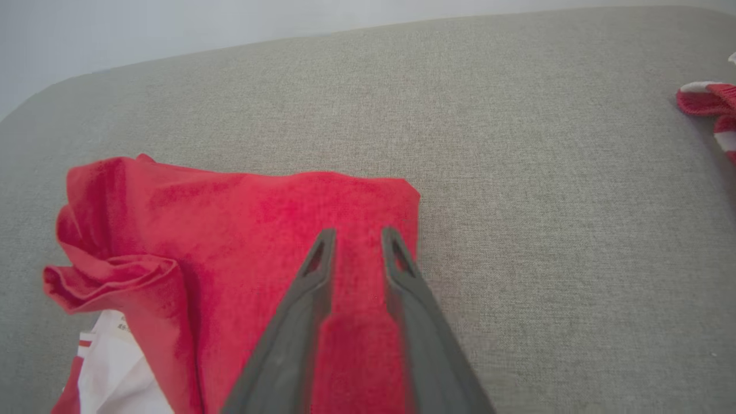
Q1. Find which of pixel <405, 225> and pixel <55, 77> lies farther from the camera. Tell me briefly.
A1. Pixel <55, 77> is further away.

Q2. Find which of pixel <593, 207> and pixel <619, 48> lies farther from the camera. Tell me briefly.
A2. Pixel <619, 48> is further away.

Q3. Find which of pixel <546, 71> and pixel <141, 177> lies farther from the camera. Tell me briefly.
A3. Pixel <546, 71> is further away.

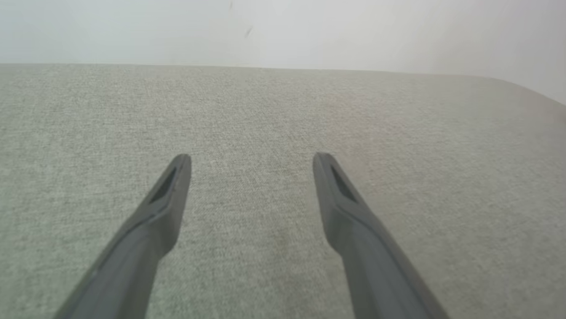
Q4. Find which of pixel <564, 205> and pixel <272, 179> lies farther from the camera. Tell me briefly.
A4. Pixel <564, 205> is further away.

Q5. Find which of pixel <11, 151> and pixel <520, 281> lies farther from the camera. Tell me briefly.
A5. Pixel <520, 281> is further away.

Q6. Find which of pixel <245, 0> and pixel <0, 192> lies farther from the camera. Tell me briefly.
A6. Pixel <245, 0> is further away.

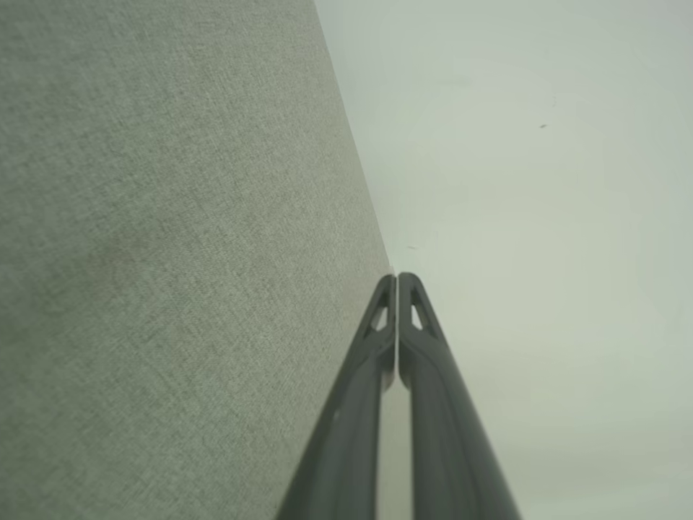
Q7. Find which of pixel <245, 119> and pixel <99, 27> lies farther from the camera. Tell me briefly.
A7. Pixel <245, 119> is further away.

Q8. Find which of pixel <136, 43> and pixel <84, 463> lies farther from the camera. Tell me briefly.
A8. Pixel <136, 43> is further away.

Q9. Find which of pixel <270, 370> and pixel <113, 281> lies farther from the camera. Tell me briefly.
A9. Pixel <270, 370> is further away.

